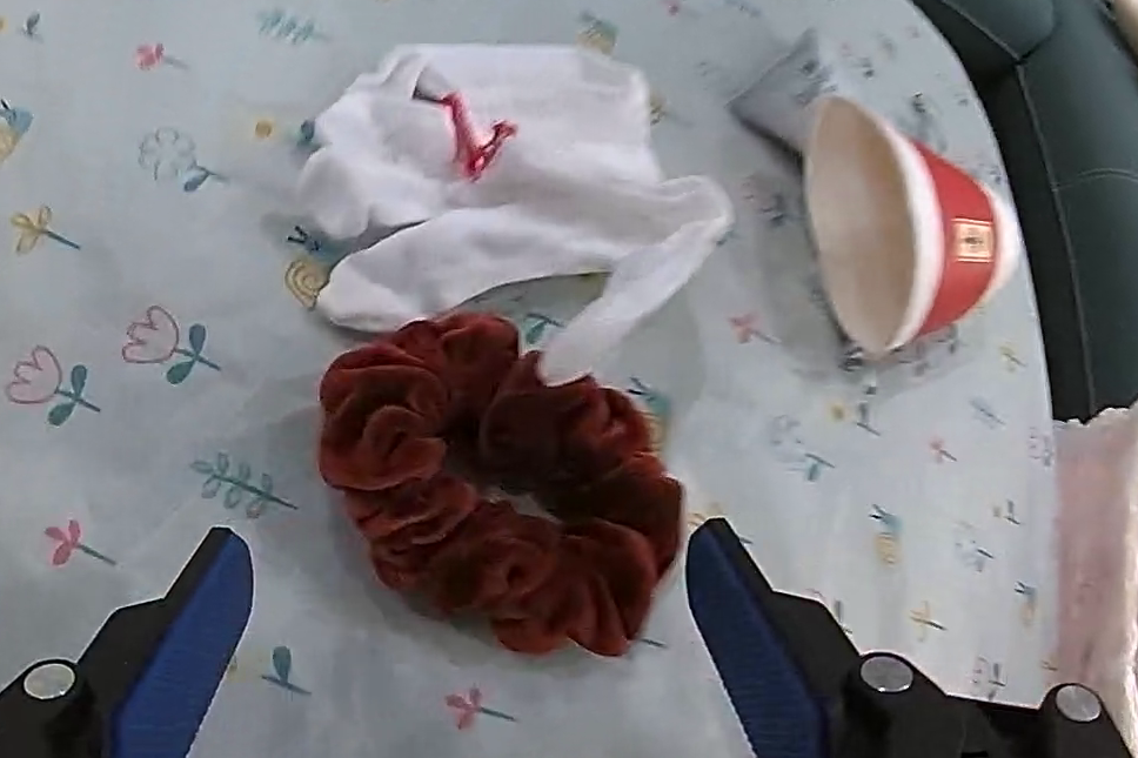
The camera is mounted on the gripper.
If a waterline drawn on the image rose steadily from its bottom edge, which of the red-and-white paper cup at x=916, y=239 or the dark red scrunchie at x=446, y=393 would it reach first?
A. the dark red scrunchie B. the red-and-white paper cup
A. the dark red scrunchie
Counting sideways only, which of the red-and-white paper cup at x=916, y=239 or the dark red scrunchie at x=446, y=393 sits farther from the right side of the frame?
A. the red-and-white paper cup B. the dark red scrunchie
B. the dark red scrunchie
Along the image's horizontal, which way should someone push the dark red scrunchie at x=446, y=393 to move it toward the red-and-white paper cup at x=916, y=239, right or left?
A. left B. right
B. right
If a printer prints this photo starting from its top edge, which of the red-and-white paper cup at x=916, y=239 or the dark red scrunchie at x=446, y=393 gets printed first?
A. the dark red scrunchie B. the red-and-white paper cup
B. the red-and-white paper cup
